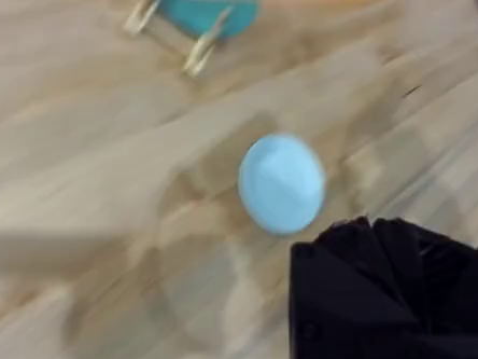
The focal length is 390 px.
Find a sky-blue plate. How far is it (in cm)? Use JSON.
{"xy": [280, 170], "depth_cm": 46.4}
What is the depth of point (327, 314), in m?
0.132
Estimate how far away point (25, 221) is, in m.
0.324
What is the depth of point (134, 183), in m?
0.376
